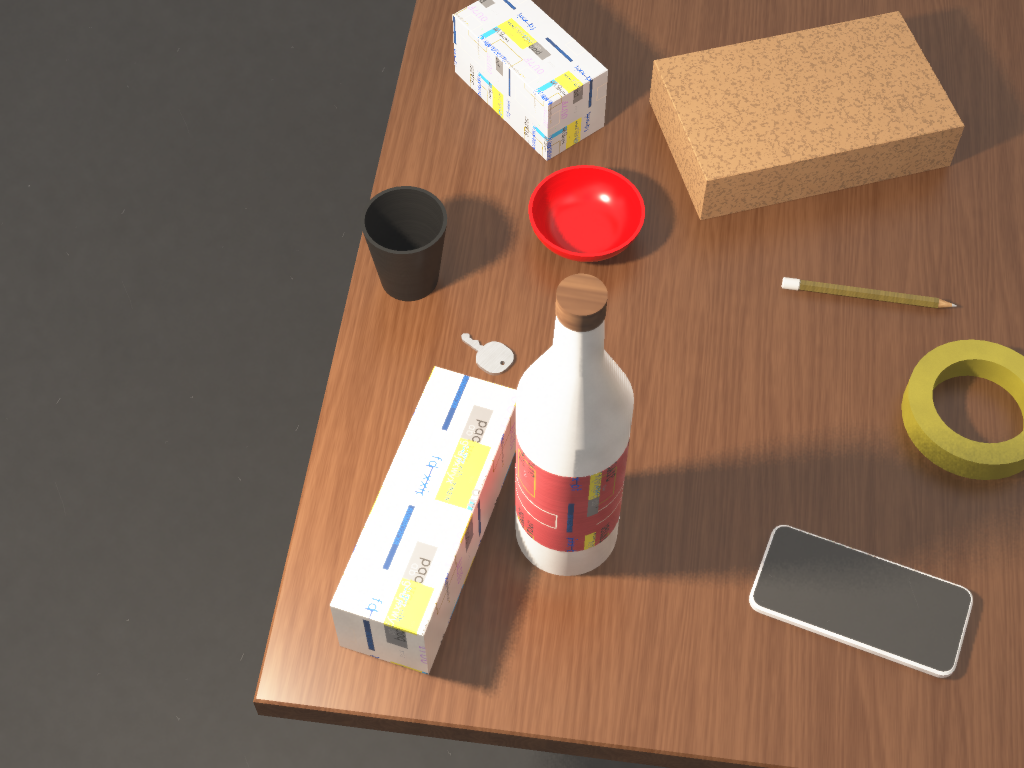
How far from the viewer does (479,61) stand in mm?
1337

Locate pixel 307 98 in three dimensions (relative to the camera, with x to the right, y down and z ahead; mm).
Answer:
(-303, -423, 2270)

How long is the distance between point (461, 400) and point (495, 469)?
0.056 metres

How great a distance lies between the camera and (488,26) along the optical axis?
1322mm

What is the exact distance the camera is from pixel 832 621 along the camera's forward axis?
1.095 m

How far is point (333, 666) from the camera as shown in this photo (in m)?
1.086

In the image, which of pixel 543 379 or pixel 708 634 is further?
pixel 708 634

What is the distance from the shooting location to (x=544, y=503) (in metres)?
1.037

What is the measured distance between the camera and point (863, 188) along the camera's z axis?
131.9cm

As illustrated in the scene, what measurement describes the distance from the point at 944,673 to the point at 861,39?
0.570 metres

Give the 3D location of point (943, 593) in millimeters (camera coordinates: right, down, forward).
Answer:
(312, 151, 1107)

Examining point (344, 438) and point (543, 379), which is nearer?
point (543, 379)

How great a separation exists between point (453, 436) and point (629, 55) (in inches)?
18.74

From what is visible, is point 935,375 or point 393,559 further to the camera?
point 935,375

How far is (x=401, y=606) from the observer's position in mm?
1033

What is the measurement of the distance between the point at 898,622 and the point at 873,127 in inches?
16.99

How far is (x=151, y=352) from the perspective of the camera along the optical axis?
2029 mm
